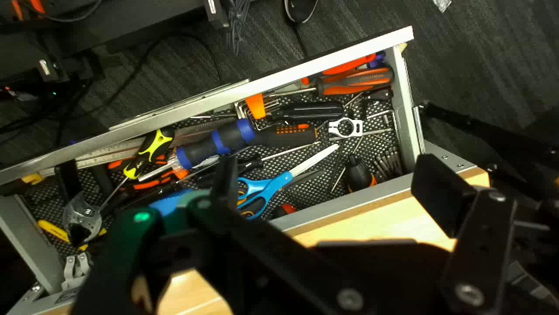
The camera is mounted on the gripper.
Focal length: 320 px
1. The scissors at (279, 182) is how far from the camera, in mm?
541
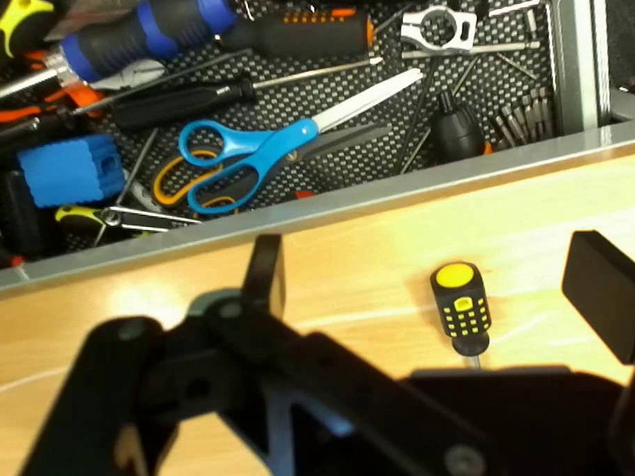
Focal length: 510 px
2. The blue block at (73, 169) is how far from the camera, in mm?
434
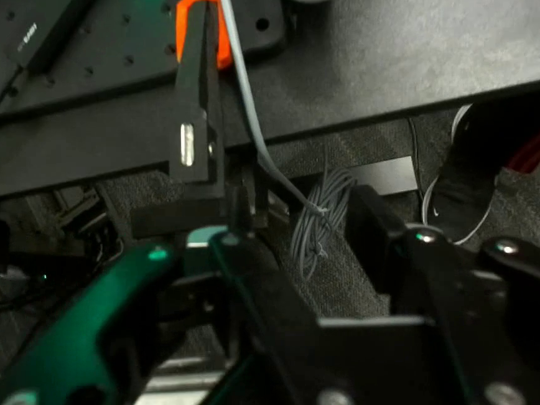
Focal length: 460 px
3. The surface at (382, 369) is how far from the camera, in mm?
83
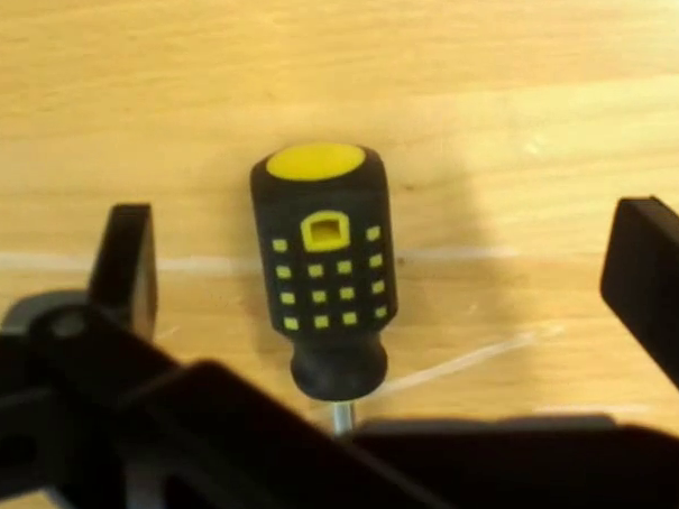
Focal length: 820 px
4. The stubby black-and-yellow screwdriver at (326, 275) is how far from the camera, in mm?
243
